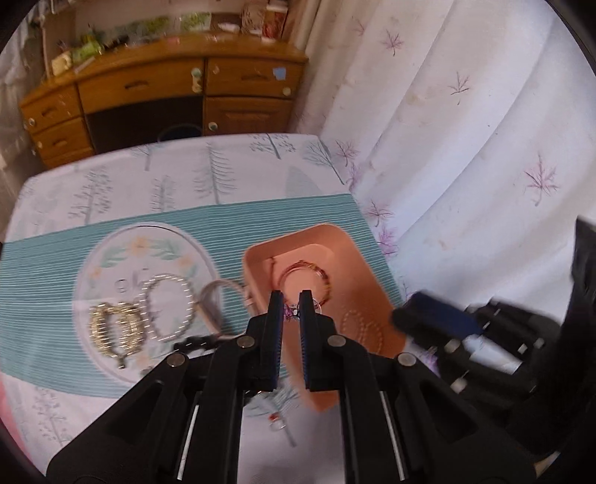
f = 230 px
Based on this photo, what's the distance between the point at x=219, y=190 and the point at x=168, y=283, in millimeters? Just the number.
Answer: 151
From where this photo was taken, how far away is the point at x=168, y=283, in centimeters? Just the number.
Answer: 22.9
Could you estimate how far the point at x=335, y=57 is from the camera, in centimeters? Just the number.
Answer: 51.1
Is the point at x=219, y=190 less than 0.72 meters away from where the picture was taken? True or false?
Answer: True
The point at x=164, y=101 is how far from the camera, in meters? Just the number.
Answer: 0.611
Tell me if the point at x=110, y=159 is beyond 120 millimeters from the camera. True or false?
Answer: True
